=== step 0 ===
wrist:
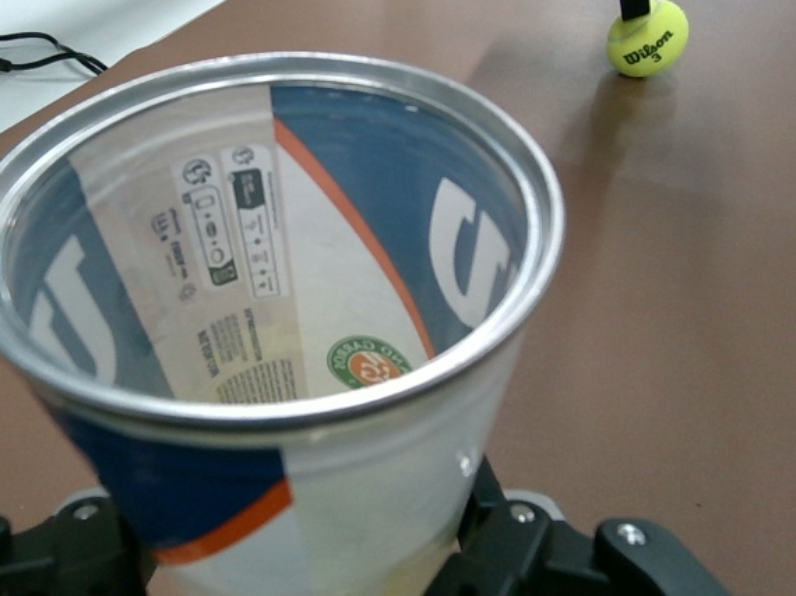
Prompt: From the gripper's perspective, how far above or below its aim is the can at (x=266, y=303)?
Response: 0.050 m up relative to the gripper axis.

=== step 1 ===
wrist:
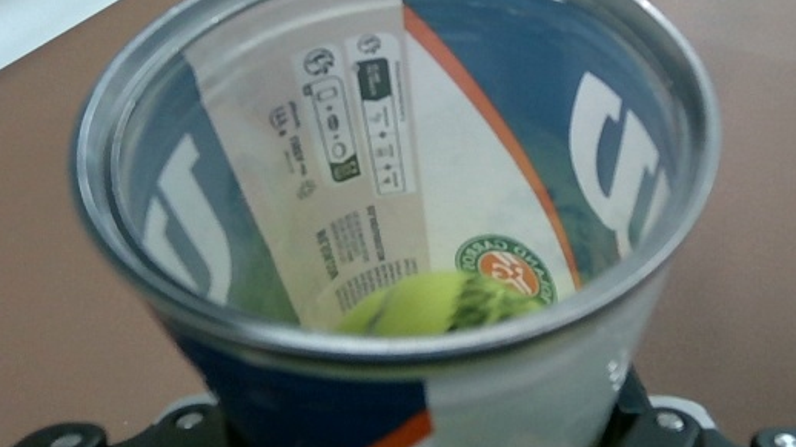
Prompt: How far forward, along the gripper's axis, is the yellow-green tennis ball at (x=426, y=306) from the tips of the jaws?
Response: 0.021 m ahead.

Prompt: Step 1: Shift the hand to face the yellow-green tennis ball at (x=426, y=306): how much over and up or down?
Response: Just 0.008 m to the left and 0.012 m up.

